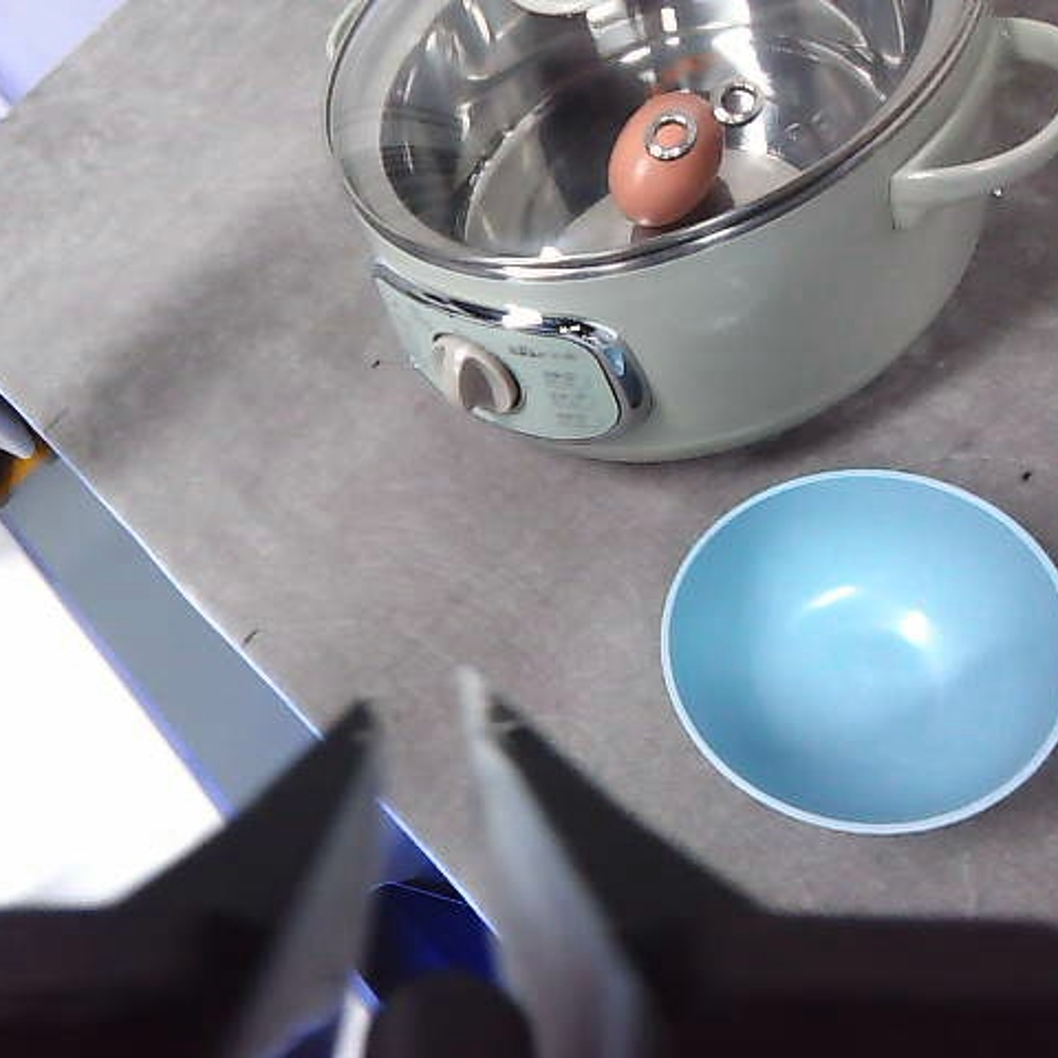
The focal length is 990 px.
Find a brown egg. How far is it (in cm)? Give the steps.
Location: (666, 155)
Edge pixels: (628, 121), (704, 197)
Size in pixels = √((704 − 628)² + (197 − 121)²) = 107 px
Physical size ≈ 4.3 cm
Distance from the camera = focal length × physical size ÷ size in pixels = 990 × 4.3 ÷ 107 = 39.8 cm
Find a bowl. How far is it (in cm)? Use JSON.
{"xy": [871, 638], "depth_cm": 35.4}
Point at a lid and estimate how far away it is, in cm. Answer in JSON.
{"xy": [474, 111], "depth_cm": 45.0}
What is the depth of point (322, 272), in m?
0.57
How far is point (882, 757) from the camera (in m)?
0.33
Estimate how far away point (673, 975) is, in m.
0.06
